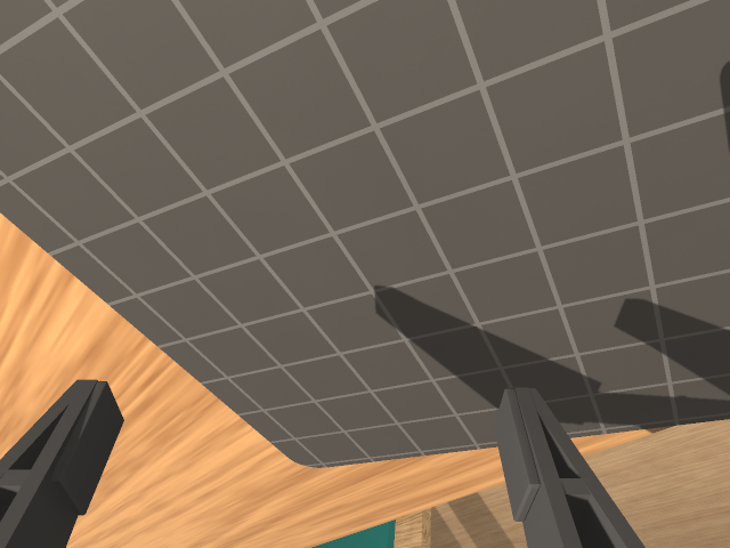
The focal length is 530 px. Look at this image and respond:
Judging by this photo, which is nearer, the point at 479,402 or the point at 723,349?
the point at 723,349

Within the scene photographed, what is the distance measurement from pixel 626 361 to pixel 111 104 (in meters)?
0.206

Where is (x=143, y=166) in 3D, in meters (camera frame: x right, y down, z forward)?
(-0.071, -0.034, 0.169)

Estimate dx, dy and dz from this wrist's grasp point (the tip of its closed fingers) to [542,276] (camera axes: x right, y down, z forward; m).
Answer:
(0.074, -0.028, 0.068)

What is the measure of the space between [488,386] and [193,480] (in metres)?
0.222

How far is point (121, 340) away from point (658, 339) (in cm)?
22.7

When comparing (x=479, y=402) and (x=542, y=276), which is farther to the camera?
(x=479, y=402)

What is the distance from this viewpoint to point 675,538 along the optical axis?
6.595 ft

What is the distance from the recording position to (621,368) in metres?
0.217

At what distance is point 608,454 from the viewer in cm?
162.0

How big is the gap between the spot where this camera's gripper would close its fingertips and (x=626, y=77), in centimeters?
11.1

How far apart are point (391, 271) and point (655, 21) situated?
0.106 meters

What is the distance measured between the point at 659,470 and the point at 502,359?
177.2 cm

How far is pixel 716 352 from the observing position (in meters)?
0.203

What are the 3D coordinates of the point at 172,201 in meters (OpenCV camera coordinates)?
(-0.065, -0.024, 0.179)

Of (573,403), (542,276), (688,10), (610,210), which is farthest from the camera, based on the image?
(573,403)

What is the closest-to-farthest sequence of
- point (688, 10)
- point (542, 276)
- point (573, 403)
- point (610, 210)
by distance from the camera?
point (688, 10)
point (610, 210)
point (542, 276)
point (573, 403)

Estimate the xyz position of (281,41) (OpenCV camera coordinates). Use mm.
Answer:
(-21, -59, 136)

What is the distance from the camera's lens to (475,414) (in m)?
0.254

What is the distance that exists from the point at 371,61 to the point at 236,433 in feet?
0.745

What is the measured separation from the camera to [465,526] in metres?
2.154

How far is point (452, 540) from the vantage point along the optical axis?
2281 mm

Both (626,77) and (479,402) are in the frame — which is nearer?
(626,77)

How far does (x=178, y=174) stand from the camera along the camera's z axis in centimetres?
17.0

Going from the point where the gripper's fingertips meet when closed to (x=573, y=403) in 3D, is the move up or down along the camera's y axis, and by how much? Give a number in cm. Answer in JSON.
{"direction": "down", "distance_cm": 3.0}

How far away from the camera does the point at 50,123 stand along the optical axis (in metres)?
0.162
